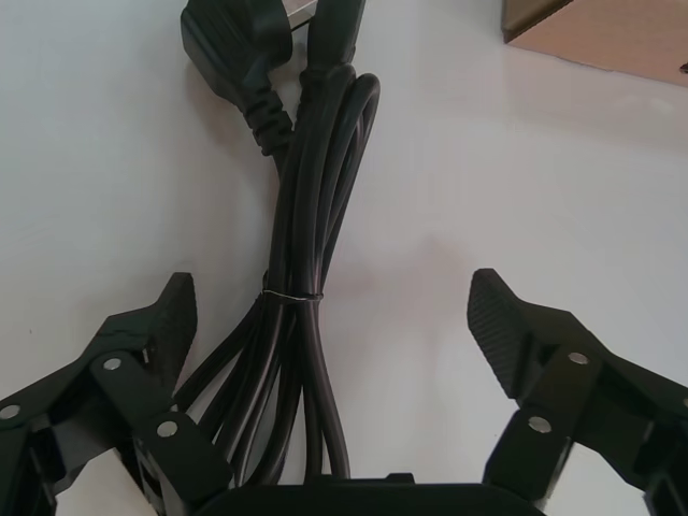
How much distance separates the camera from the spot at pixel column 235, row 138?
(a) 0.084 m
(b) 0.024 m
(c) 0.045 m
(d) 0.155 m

(d) 0.155 m

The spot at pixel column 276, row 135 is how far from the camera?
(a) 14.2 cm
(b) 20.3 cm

(a) 14.2 cm

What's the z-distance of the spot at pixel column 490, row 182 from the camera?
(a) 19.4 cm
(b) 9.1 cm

(a) 19.4 cm

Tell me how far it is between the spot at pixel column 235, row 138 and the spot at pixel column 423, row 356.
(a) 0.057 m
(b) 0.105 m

(b) 0.105 m

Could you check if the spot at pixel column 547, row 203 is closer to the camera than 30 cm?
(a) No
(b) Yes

(b) Yes

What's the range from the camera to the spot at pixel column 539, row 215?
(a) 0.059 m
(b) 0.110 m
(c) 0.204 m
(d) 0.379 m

(c) 0.204 m

